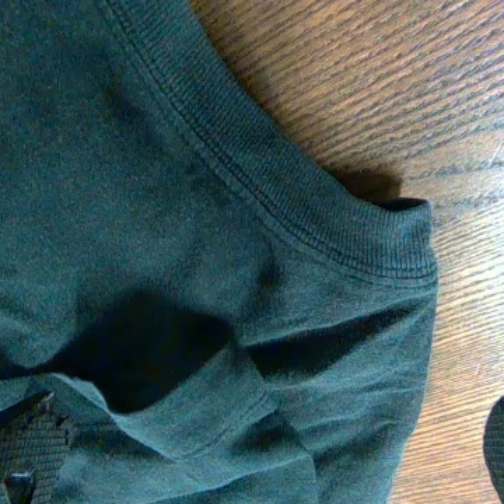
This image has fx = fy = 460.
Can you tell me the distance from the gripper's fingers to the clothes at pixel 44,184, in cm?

10.5

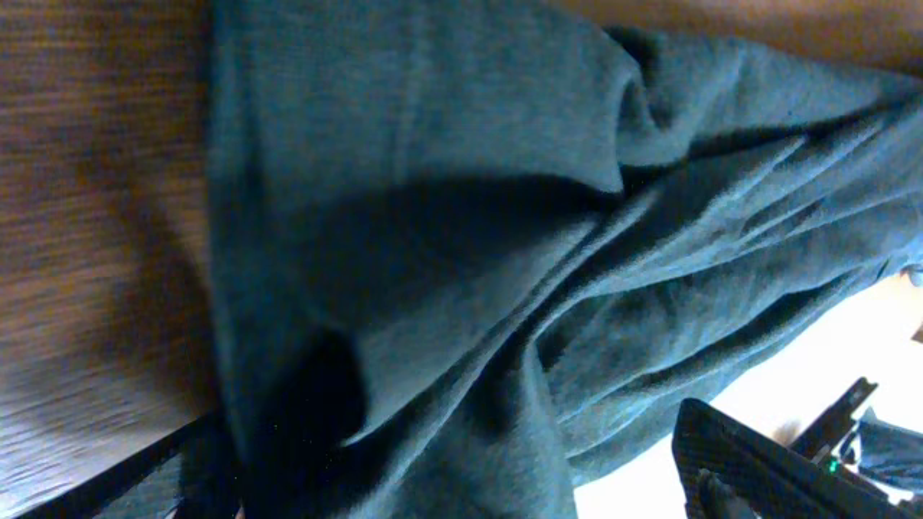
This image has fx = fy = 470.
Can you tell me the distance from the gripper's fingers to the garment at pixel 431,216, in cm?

4.3

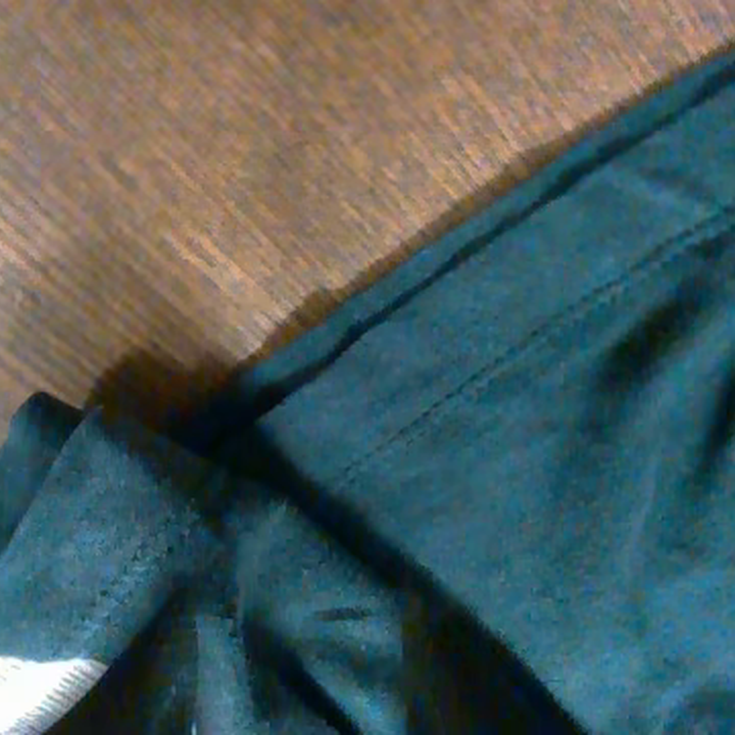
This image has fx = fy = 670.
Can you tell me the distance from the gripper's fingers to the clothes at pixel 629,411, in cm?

8.3

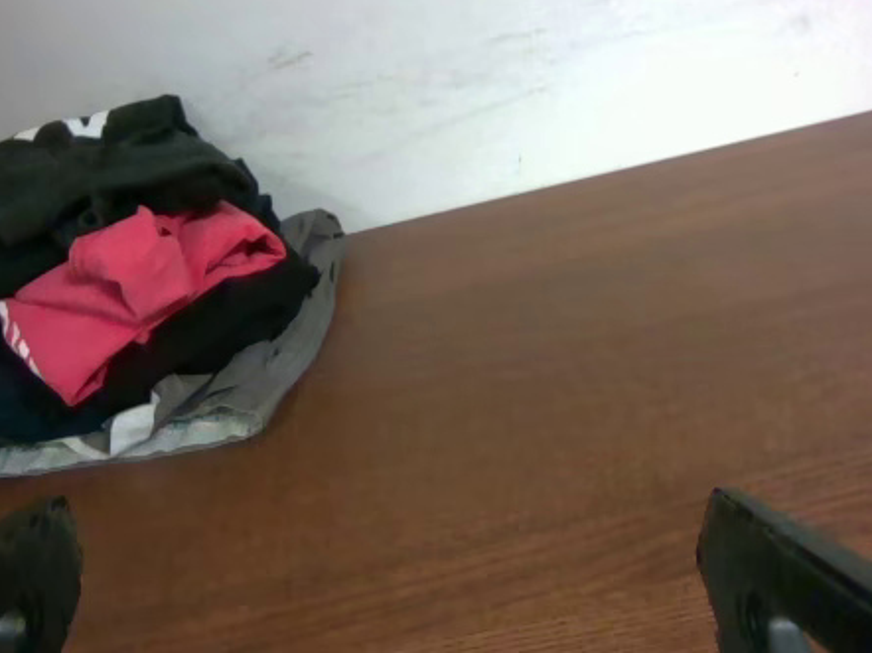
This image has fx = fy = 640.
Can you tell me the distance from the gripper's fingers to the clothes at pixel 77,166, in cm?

36.2

